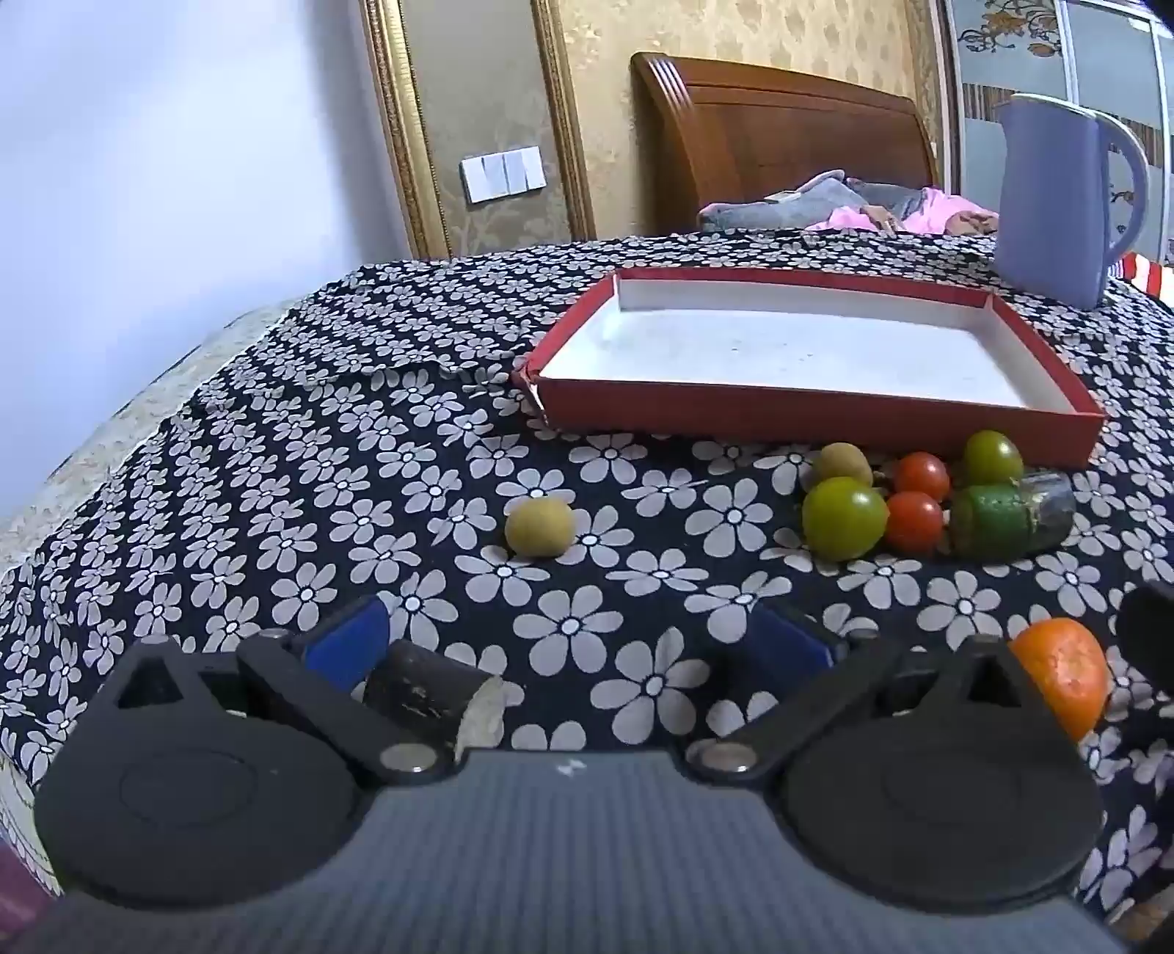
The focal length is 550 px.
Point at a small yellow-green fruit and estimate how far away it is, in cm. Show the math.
Position in the image: (540, 528)
Endpoints: (505, 527), (574, 527)
Size in pixels = 574 - 505 = 69 px
Real size ~ 2.9 cm
Depth = focal length * real size / size in pixels = 550 * 2.9 / 69 = 23.1 cm
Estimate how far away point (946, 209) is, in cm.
134.3
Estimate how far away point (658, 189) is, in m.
1.22
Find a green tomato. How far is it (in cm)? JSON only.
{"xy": [845, 514], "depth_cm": 18.8}
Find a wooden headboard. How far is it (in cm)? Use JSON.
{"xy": [743, 133], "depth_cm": 121.0}
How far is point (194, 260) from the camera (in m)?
0.74
